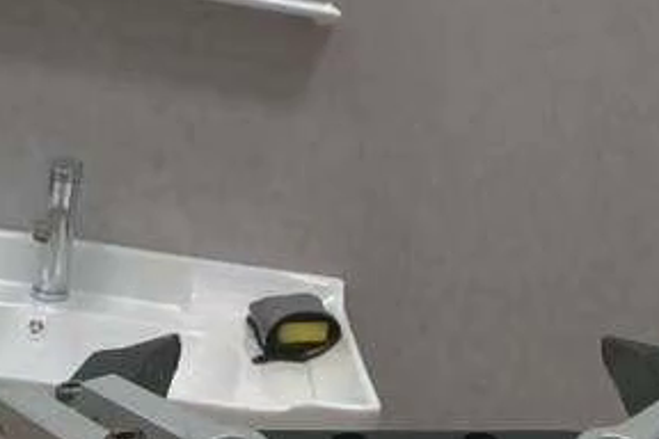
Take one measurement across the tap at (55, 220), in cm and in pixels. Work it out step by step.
Real size ≈ 20.1 cm
Opposite edges: (47, 301), (62, 158)
Apparent size = √((62 - 47)² + (301 - 158)²) = 144 px
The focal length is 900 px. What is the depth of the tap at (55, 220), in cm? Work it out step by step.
Depth = focal length × real size / apparent size = 900 × 20.1 / 144 = 125.6 cm
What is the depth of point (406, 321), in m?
1.349
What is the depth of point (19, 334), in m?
1.167
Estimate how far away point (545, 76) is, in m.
1.334
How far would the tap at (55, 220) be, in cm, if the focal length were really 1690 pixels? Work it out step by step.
Depth = focal length × real size / apparent size = 1690 × 20.1 / 144 = 235.9 cm
